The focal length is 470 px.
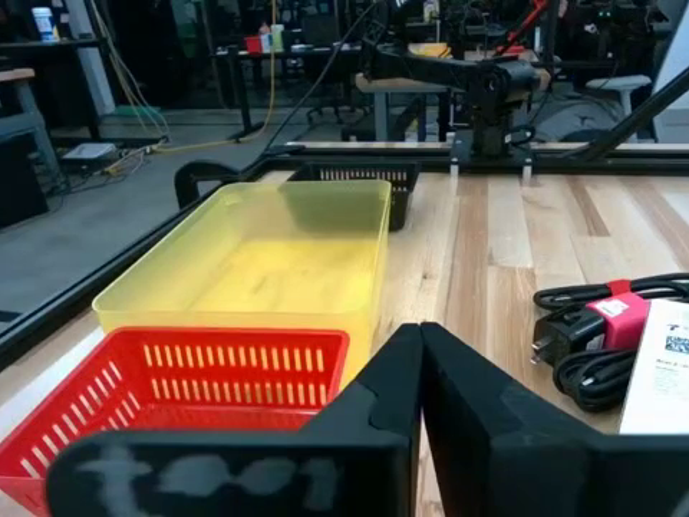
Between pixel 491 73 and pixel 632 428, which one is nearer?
pixel 632 428

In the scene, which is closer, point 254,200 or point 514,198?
point 254,200

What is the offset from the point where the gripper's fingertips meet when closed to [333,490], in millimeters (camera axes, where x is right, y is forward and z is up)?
(-20, -72, 2)

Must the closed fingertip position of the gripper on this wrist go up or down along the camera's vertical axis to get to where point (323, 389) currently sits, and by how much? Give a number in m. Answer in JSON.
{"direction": "down", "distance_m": 0.059}

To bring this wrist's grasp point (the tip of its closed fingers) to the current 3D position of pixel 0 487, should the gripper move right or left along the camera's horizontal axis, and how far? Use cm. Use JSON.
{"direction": "left", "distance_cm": 16.2}

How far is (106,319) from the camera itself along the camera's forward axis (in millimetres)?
304

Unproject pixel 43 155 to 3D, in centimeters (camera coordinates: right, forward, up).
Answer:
(-203.6, 331.7, 69.8)

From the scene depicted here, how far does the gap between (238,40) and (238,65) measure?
236 mm

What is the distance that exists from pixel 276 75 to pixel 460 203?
4.548 meters

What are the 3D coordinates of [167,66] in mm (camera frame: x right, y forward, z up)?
(-1716, 4675, 1867)

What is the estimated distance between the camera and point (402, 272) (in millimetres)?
452

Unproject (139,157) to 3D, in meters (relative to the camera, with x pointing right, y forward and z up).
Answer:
(-1.723, 4.084, 0.857)

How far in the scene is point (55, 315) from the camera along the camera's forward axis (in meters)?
0.419

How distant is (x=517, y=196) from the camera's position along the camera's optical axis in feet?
2.006

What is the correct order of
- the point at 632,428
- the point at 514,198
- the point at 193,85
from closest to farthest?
the point at 632,428
the point at 514,198
the point at 193,85

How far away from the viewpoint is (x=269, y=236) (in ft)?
1.774

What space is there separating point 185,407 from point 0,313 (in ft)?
7.308

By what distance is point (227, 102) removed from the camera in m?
4.926

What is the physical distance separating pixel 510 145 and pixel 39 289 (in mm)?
2287

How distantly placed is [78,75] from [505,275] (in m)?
4.474

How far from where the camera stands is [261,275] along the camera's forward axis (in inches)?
18.43

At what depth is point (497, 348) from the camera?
1.111 feet

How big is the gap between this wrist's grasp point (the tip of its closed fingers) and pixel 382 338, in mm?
259

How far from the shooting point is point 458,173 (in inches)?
27.69

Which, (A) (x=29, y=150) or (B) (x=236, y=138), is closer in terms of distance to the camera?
(A) (x=29, y=150)

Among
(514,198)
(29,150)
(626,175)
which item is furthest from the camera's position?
(29,150)

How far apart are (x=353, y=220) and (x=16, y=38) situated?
13.023 ft
